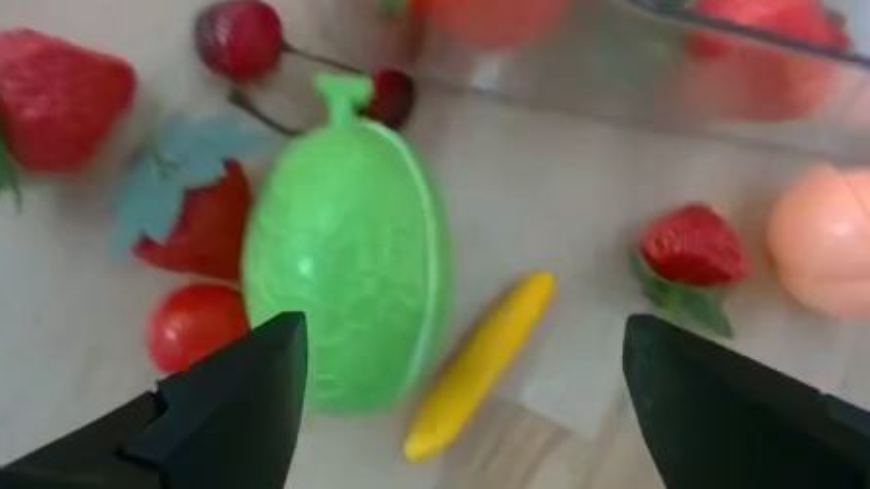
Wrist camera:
Query: Suppose I flip the picture like a mirror. Where does the yellow banana land relative to the small red fruit near <192, 325>: right or left?
1: left
2: right
Result: 1
Query: For an arm entering from the right edge of the camera's view, which of the small red fruit near <192, 325> or the yellow banana is first in line?
1: the small red fruit
2: the yellow banana
Result: 2
Query: If a horizontal line swept down the image from its top edge, which would it touch first, the lime-green fruit near <348, 254> or the yellow banana?
1: the yellow banana
2: the lime-green fruit
Result: 2
